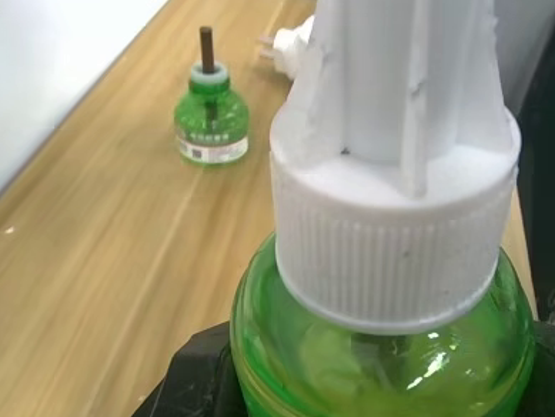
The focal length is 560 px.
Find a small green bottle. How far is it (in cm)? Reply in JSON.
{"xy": [211, 113], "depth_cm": 30.4}
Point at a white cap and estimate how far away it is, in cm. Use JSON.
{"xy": [395, 139], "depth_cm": 5.6}
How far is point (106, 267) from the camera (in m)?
0.255
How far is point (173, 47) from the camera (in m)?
0.419
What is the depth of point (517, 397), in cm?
7.5
